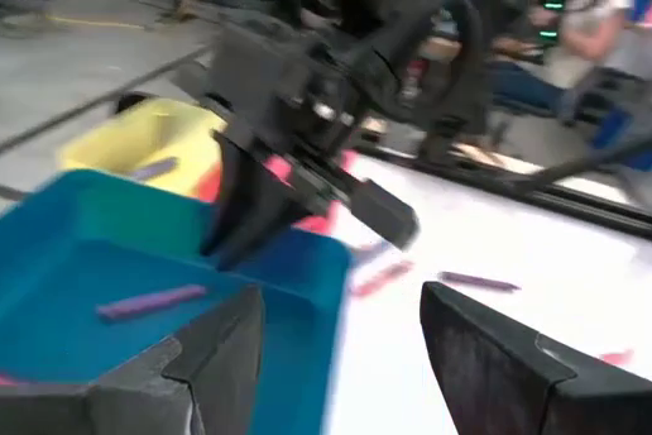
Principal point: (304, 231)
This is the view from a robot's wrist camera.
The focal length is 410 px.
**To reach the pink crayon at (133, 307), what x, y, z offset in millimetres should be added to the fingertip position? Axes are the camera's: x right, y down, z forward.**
-152, 43, 230

